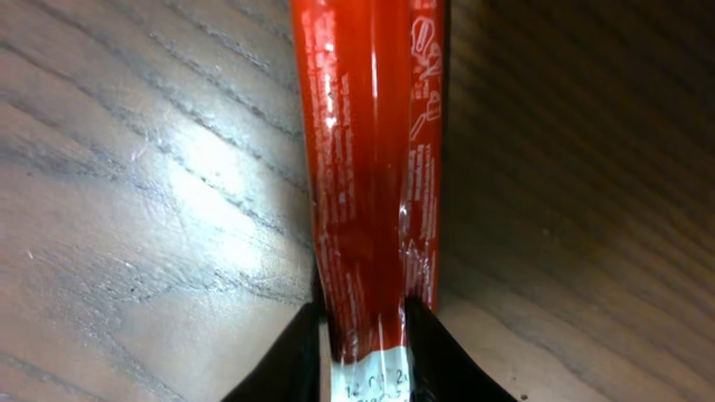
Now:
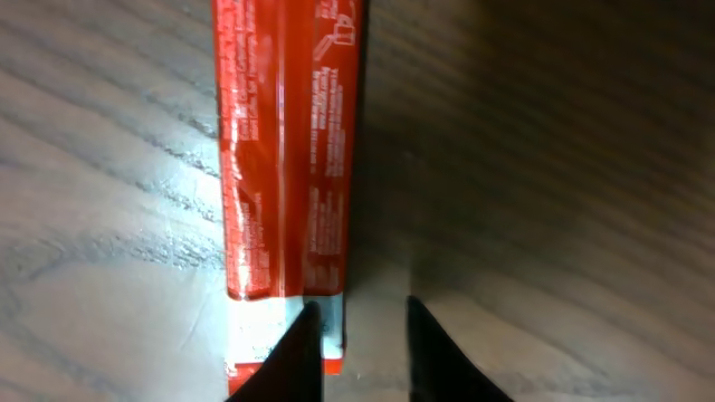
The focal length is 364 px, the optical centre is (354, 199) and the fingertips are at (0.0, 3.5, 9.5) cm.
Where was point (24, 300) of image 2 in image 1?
[129, 319]
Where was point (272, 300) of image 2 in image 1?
[373, 354]
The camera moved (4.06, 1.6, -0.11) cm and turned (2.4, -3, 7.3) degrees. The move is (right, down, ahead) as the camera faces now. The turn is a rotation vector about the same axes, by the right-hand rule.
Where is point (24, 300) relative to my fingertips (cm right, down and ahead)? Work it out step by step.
In image 1: (129, 319)
Lens distortion: small
Corrected for the turn = (129, 319) rotated by (-2.4, 3, -7.3) degrees = (169, 359)
Disparity in x = 169 - 24 = 145 px
Pixels from centre = 169 - 354 = -185 px
Depth = (focal length * move right - pixels from centre * move ahead) / disparity = (364 * 4.06 - (-185) * (-0.11)) / 145 = (1477.84 - 20.35) / 145 = 1457.49 / 145 = 10.1 cm
Right of the camera ~ -9.3 cm
Down from the camera ~ 2.9 cm
Offset = (right, down, depth) - fingertips = (-9.3, 2.9, 10.1) - (0.0, 3.5, 9.5) = (-9.3, -0.6, 0.6) cm
If I closed now, would that point be between the fingertips? no
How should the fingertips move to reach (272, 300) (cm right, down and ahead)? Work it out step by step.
In image 1: (373, 354)
Lens distortion: small
Corrected for the turn = (373, 354) rotated by (-2.4, 3, -7.3) degrees = (414, 368)
Disparity in x = 414 - 272 = 142 px
Pixels from centre = 414 - 354 = 60 px
Depth = (focal length * move right - pixels from centre * move ahead) / disparity = (364 * 4.06 - 60 * (-0.11)) / 142 = (1477.84 - (-6.6)) / 142 = 1484.44 / 142 = 10.5 cm
Right of the camera = (x - centre x) * depth / focal length = (272 - 354) * 10.5 / 364 = -2.4 cm
Down from the camera = (y - centre y) * depth / focal length = (300 - 199) * 10.5 / 364 = 2.9 cm
Offset = (right, down, depth) - fingertips = (-2.4, 2.9, 10.5) - (0.0, 3.5, 9.5) = (-2.4, -0.6, 1.0) cm
If I closed now, would that point be between the fingertips? maybe
